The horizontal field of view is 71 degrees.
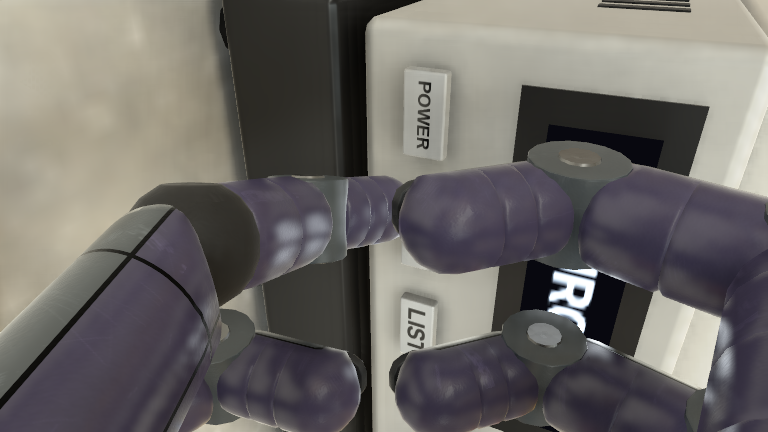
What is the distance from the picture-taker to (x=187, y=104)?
0.183 m

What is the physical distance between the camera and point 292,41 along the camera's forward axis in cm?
17.3

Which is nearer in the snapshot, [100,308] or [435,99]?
[100,308]

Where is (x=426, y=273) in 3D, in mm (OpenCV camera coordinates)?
(16, 21, 199)

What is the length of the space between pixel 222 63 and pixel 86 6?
5.5cm

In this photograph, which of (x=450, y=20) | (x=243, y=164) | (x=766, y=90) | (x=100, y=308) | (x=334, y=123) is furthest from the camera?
(x=243, y=164)

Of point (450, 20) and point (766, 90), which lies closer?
point (766, 90)

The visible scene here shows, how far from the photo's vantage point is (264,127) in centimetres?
19.4

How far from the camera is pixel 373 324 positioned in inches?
8.81

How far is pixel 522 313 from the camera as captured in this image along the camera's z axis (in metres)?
0.131

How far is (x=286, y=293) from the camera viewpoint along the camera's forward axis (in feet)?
0.756

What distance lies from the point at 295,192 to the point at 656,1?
15.4 cm

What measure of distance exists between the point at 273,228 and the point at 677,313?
0.130 m

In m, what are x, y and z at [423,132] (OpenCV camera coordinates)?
(0.012, -0.026, 0.167)

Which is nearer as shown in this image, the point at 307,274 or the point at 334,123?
the point at 334,123

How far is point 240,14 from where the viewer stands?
0.177 m

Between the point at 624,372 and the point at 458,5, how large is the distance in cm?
13.0

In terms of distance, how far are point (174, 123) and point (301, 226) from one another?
0.096 meters

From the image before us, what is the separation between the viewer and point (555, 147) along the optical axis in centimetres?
10.7

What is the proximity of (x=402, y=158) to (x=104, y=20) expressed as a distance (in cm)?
9.6

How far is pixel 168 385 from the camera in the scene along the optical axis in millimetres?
61

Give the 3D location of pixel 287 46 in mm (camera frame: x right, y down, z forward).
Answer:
(-31, -55, 175)

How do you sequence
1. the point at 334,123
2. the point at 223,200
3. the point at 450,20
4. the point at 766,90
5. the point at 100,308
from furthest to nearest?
1. the point at 334,123
2. the point at 450,20
3. the point at 766,90
4. the point at 223,200
5. the point at 100,308
